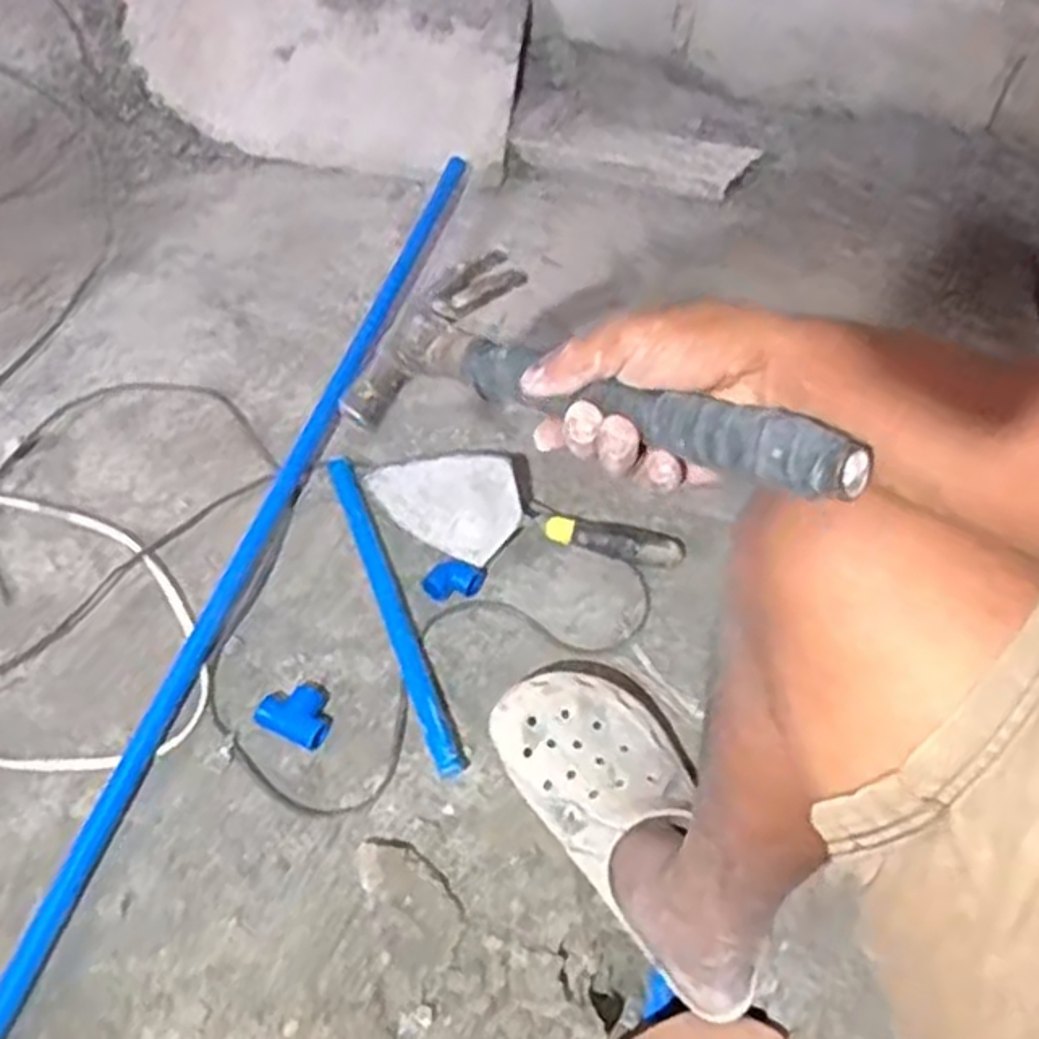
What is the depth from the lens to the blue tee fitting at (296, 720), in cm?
82.4
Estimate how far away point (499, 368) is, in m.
0.475
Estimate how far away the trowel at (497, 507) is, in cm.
92.0
